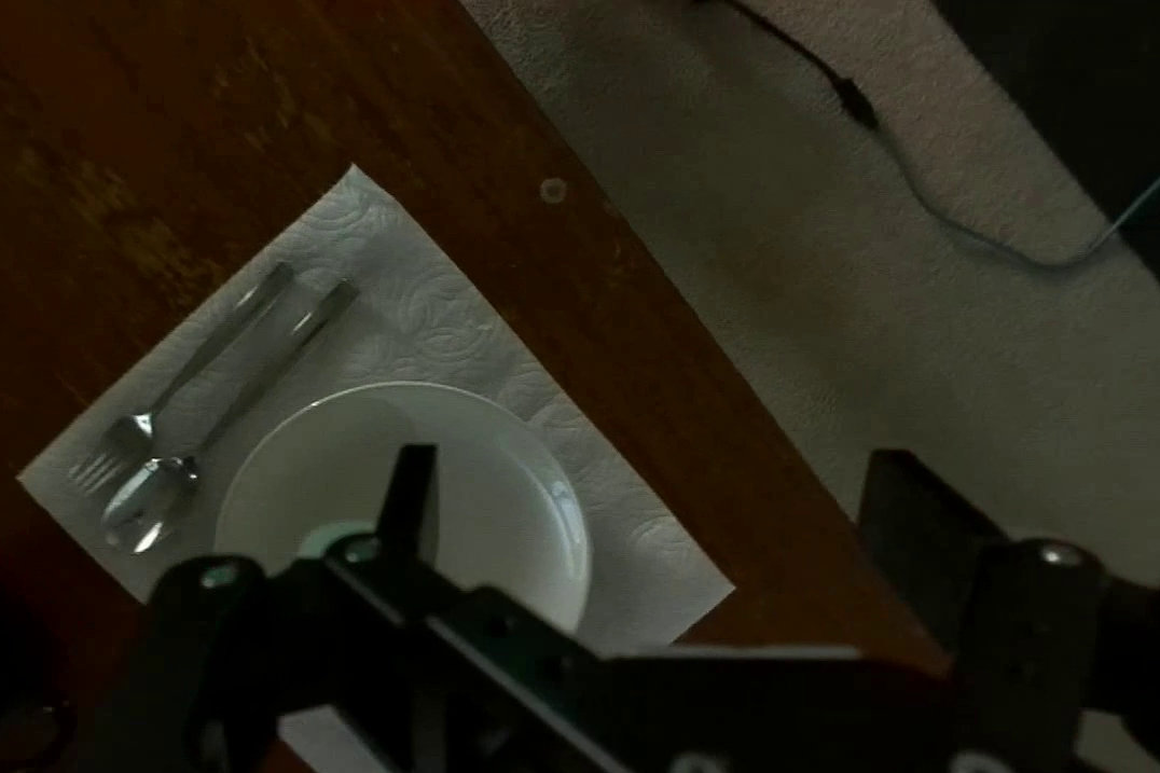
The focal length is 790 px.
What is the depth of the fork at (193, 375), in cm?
48.0
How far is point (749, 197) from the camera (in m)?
1.206
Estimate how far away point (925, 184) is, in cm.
120.4
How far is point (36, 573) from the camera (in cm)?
49.0
